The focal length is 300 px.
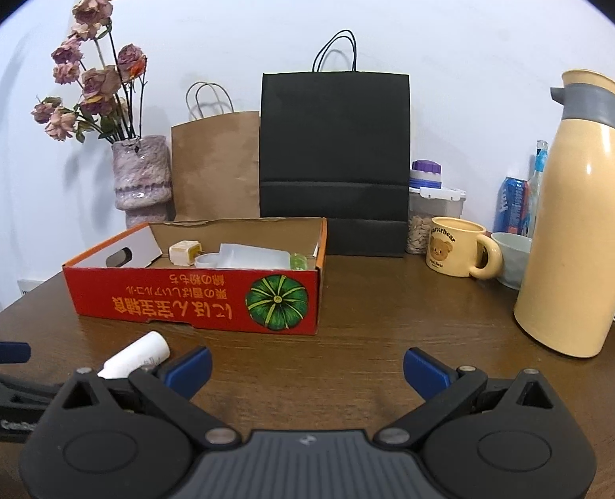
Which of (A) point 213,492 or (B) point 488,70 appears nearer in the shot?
(A) point 213,492

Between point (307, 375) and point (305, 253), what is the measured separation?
10.96 inches

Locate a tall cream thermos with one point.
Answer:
(574, 216)

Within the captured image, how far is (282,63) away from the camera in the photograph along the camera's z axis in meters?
0.526

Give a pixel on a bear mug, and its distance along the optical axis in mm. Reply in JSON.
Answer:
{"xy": [459, 252], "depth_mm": 407}

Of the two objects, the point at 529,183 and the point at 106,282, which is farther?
the point at 529,183

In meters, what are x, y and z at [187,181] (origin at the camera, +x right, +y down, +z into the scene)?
(-0.246, -0.145, 0.565)

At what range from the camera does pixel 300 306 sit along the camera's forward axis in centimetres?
26.8

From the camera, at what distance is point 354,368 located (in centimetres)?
23.4

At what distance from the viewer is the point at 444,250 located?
0.420 m

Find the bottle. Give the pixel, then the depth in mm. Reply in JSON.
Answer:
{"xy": [136, 355], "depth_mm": 203}

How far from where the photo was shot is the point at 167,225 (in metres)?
0.491

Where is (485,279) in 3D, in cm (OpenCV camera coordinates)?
(27.0, 4.0, 38.8)

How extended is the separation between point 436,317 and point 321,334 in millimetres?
137

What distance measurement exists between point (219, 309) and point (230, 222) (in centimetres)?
23.3

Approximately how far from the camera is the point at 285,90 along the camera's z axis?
45.1 centimetres

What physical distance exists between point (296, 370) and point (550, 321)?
268mm

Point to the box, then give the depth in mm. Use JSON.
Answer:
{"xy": [197, 295], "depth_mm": 272}

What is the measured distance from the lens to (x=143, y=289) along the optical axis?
0.275 meters

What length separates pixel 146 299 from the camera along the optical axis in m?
0.279

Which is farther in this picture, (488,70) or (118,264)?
(488,70)
